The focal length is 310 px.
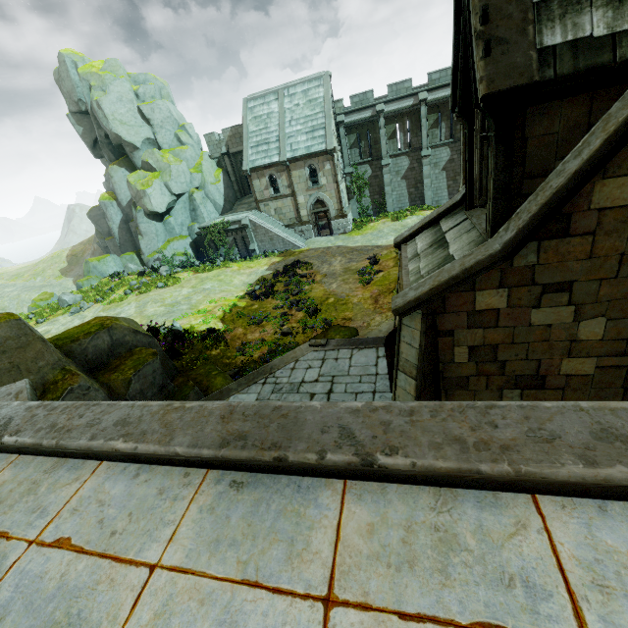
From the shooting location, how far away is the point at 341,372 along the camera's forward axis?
1114 cm

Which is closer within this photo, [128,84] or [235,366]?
[235,366]

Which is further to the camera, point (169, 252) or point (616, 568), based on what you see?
point (169, 252)

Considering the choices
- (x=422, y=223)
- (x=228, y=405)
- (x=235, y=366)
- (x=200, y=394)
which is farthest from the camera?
(x=235, y=366)

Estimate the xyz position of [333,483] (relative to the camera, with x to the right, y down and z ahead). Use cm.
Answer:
(15, 136, 252)

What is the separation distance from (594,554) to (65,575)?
3565mm

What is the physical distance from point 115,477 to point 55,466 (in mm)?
902

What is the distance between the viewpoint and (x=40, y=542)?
2.64 m

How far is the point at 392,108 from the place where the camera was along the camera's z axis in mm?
28609

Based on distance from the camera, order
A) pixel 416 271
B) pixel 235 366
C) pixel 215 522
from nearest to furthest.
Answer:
pixel 215 522 → pixel 416 271 → pixel 235 366

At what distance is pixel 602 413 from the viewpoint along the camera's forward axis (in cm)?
227

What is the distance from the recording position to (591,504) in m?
2.01

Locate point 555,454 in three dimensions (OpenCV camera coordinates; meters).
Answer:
(1.61, 0.94, 2.10)

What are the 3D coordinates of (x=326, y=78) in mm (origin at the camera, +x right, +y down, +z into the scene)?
(1087, -20828, 27828)

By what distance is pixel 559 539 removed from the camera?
189 centimetres

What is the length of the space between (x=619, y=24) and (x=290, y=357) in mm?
11285

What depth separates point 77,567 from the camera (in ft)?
7.84

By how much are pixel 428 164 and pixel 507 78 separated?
2842cm

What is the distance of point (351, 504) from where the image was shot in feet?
7.68

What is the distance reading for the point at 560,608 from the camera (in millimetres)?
1642

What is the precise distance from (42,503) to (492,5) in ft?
27.9

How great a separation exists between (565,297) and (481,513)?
5.26 m

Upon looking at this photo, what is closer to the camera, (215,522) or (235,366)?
(215,522)
